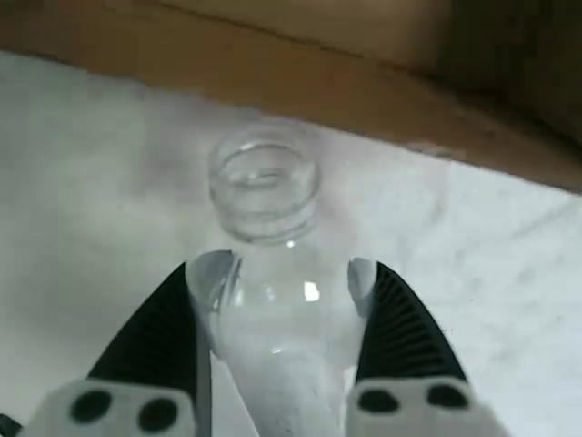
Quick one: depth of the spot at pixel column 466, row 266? 152 mm
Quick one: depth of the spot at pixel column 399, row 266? 153 mm
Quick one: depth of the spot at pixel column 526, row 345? 170 mm
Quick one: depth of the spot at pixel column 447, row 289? 157 mm
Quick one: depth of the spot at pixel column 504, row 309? 161 mm
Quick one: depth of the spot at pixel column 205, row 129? 130 mm
